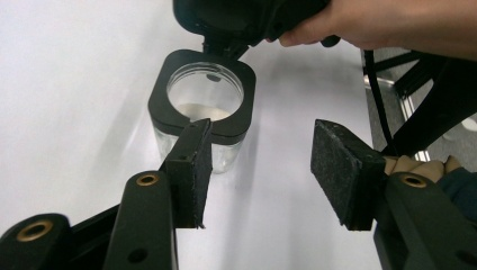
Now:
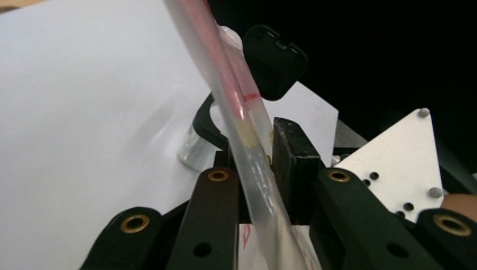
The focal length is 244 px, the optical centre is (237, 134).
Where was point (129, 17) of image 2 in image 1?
[35, 19]
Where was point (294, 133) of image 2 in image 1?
on the gripper
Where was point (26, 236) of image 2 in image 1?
out of view
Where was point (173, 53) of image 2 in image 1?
[110, 46]
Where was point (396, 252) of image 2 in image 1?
on the gripper
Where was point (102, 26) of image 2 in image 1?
out of view
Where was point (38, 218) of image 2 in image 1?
out of view
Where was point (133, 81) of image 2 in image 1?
[64, 112]
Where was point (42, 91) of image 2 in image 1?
out of view
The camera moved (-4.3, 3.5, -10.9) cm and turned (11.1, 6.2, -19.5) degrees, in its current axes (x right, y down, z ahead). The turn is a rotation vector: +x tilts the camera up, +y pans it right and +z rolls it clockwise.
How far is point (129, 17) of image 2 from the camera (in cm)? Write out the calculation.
Match in image 1: (35, 19)
Lens distortion: small
Corrected for the turn = (35, 19) rotated by (-11.1, -6.2, 19.5) degrees = (53, 2)
Parallax in x = 53 - 129 = -76 px
Pixels from centre = 53 - 237 = -184 px
Depth = (focal length × move right - pixels from centre × move ahead) / parallax = (244 × (-4.3) - (-184) × (-10.9)) / (-76) = (-1049.2 - 2005.6) / (-76) = -3054.8 / (-76) = 40.2 cm
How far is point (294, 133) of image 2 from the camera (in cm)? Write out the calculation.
Match in image 1: it moves with the camera, so can't triangulate
Depth by eye ≈ 9.2 cm
